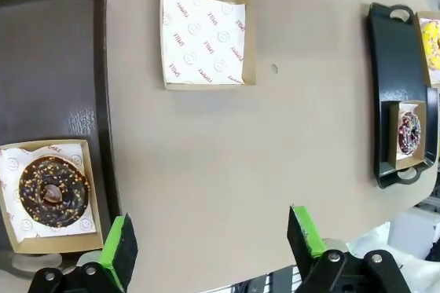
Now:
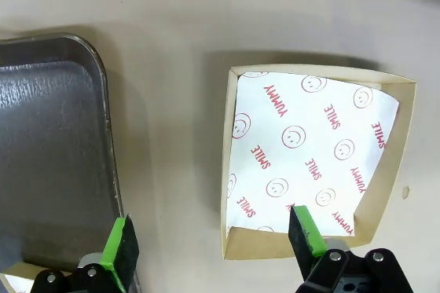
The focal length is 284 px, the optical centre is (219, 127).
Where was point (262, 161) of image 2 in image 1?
[179, 41]
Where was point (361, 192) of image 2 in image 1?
[241, 61]
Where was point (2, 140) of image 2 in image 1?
[25, 41]
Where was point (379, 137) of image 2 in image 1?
[241, 26]
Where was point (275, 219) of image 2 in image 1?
[192, 79]
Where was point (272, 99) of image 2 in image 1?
[180, 9]
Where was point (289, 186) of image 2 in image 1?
[197, 57]
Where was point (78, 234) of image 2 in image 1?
[66, 104]
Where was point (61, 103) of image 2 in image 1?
[73, 14]
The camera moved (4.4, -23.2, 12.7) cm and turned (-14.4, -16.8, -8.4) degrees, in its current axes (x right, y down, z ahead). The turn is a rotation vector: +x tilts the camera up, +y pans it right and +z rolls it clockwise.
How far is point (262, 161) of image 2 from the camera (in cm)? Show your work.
Same point in image 1: (179, 41)
Lens distortion: small
Corrected for the turn = (179, 41) rotated by (14.4, 16.8, 8.4) degrees = (284, -46)
Shift in y = -46 - 161 = -207 px
Pixels from centre = -46 - 127 = -173 px
Depth = (focal length * move down - pixels from centre * move ahead) / shift = (284 * (-23.2) - (-173) * 12.7) / (-207) = (-6588.8 - (-2197.1)) / (-207) = -4391.7 / (-207) = 21.2 cm
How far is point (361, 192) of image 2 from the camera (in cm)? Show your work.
Same point in image 1: (241, 61)
Lens distortion: too large to triangulate
Estimated depth: about 21.8 cm
